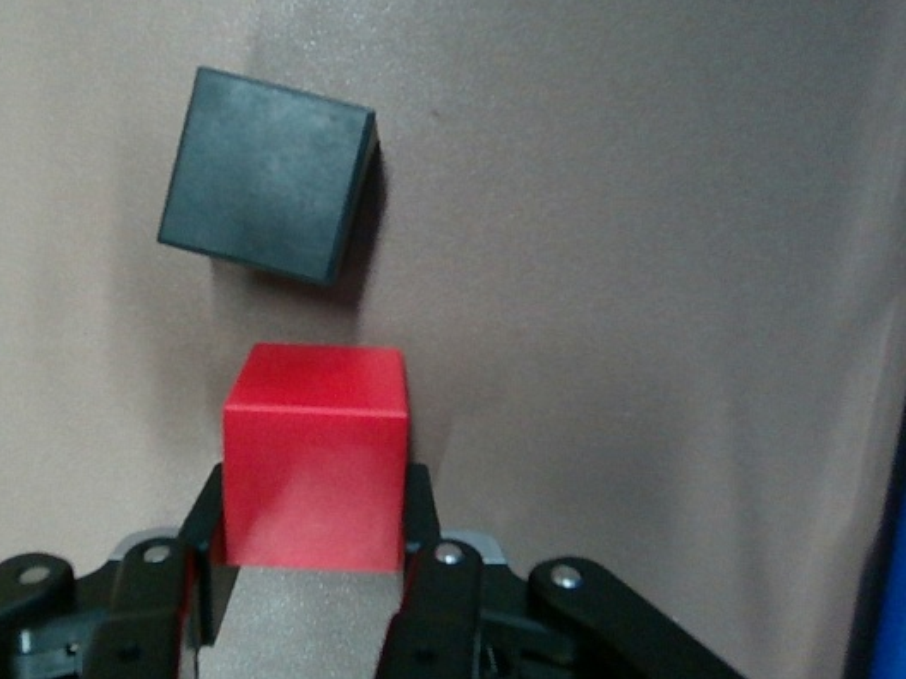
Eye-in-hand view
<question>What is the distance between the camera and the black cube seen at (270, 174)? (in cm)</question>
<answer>13.1 centimeters.</answer>
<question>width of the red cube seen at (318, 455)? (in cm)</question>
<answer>3.6 centimeters.</answer>
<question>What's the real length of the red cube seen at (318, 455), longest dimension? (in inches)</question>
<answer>2.0 inches.</answer>
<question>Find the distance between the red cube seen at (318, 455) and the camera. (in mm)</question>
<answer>128 millimeters.</answer>
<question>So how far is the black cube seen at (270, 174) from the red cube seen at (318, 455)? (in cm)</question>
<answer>5.6 centimeters.</answer>
